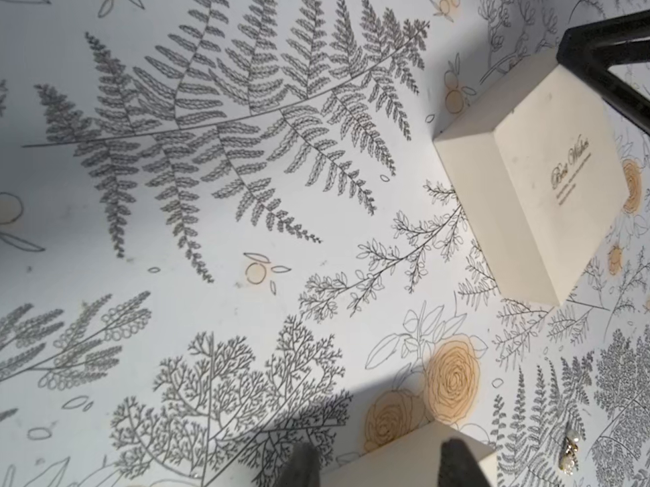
**Question:** By how much should the gripper move forward to bring its tips level with the cream jewelry box seen at (525,149)? [inches] Roughly is fine. Digits only.
**Answer:** 5

